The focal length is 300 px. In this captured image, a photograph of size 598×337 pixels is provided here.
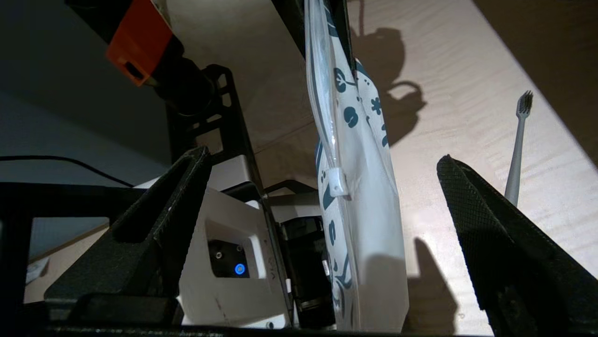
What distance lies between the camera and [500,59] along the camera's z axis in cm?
34.1

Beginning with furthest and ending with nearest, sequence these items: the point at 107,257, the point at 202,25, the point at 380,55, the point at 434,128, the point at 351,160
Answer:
1. the point at 202,25
2. the point at 380,55
3. the point at 434,128
4. the point at 351,160
5. the point at 107,257

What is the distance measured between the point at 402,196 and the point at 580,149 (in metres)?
0.17

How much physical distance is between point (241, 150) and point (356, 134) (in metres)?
0.41

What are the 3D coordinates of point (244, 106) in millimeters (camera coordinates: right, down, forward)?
(-272, -296, 1447)

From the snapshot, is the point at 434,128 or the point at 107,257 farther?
the point at 434,128

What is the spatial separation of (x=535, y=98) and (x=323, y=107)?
30.2 cm

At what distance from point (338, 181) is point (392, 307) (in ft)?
0.27

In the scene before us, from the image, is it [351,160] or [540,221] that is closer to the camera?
[351,160]

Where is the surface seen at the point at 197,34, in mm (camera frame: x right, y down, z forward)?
(-602, -775, 1757)

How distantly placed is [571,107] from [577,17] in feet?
0.36

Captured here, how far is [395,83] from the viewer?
0.38 meters

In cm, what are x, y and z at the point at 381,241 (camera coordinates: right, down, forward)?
(4.2, 3.8, 15.6)

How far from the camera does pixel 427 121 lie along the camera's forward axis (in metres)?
0.35

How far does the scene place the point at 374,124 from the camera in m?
0.21

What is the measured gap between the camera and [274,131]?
52.46 inches

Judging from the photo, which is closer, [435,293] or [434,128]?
[435,293]

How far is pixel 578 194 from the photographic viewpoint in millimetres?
279

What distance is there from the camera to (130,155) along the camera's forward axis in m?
1.08

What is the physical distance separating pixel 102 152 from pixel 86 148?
0.175ft

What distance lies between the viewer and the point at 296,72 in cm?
138.7

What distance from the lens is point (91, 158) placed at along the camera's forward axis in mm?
1012

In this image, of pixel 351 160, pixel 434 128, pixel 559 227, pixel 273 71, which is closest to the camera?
pixel 351 160
